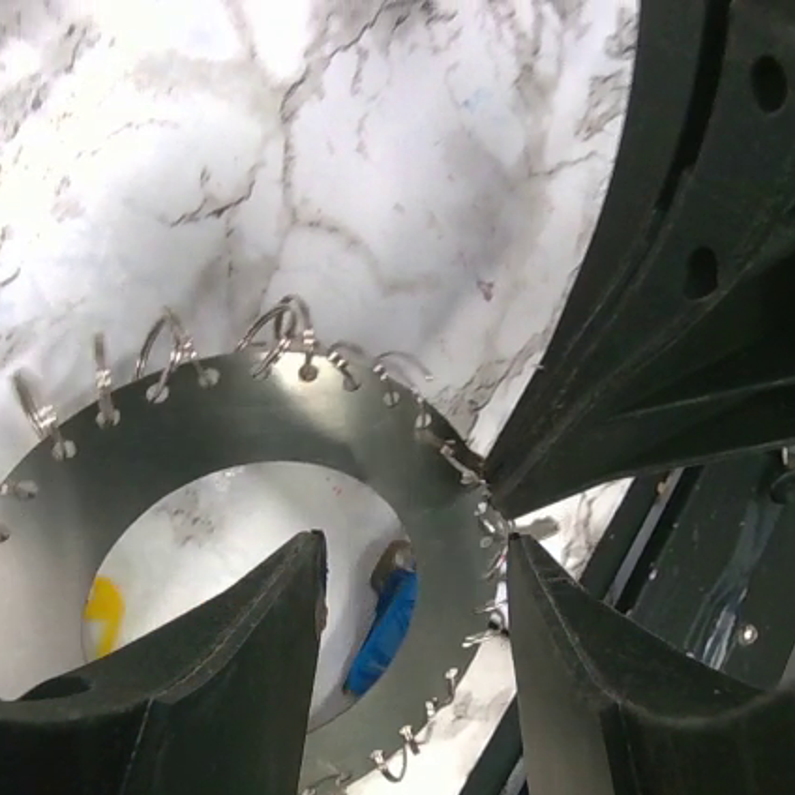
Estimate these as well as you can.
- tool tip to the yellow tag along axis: 1.2 centimetres
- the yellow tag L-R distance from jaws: Left by 8.3 centimetres
